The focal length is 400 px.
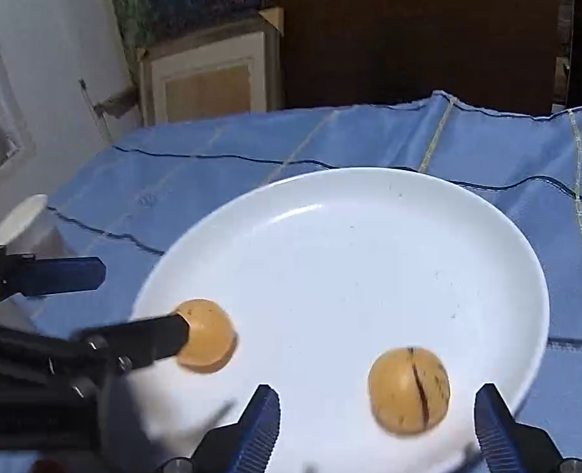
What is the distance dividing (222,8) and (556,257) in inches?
57.67

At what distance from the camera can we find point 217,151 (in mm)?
509

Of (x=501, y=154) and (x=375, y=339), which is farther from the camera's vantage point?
(x=501, y=154)

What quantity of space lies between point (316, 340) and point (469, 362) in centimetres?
9.3

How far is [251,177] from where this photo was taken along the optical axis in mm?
428

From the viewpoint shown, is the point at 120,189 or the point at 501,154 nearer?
the point at 501,154

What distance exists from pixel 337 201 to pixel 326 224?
23 mm

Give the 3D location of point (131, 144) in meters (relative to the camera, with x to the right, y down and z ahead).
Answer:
(-0.281, -0.163, 0.634)

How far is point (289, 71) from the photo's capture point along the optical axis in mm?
1242

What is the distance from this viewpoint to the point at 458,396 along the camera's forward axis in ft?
0.569

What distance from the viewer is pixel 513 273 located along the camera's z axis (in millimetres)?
208

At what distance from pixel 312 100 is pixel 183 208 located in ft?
3.176

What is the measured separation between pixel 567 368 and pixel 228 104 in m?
1.334

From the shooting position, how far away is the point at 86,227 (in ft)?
1.479

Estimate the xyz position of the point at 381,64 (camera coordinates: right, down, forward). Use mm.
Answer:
(249, -533, 1109)

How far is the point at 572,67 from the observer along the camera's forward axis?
785 millimetres

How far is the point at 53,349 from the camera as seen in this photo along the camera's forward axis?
106 millimetres

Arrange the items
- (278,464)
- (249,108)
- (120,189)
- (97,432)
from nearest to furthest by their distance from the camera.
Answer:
(97,432)
(278,464)
(120,189)
(249,108)

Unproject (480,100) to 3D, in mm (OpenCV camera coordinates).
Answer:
(534, -422, 1025)

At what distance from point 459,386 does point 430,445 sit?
0.041m

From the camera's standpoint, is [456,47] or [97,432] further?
[456,47]

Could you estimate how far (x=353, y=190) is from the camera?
0.318 metres

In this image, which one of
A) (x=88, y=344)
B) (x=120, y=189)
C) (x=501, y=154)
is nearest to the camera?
(x=88, y=344)
